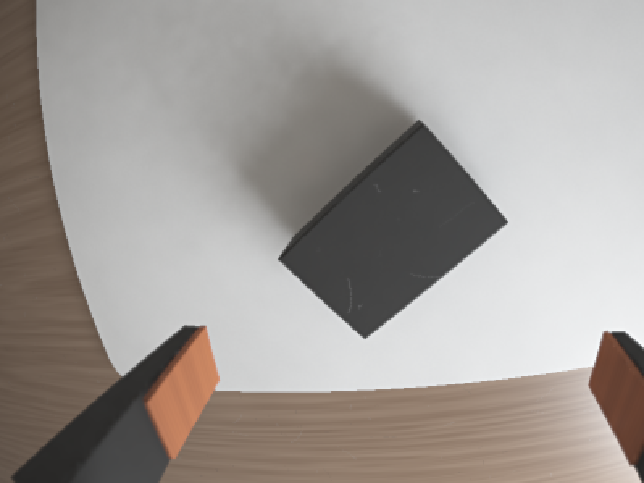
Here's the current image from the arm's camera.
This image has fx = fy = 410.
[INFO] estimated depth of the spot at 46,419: 24.8 cm
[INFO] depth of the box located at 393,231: 13.0 cm
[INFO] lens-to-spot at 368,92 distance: 14.0 cm
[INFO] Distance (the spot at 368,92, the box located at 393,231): 5.1 cm
